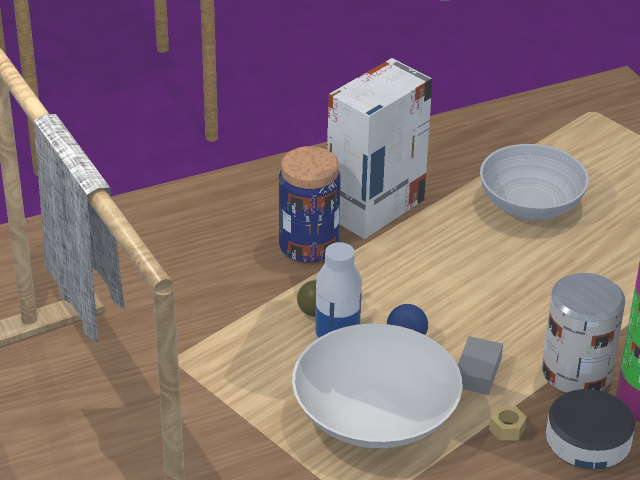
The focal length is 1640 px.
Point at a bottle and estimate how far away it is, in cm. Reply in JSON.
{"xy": [338, 290], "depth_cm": 168.6}
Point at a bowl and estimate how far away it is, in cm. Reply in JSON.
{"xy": [533, 181], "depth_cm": 197.6}
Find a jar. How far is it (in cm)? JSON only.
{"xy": [308, 203], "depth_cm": 180.1}
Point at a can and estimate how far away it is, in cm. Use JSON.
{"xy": [582, 332], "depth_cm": 164.1}
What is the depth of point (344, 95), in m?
1.817
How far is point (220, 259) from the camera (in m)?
1.863
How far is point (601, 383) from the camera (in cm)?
169.1
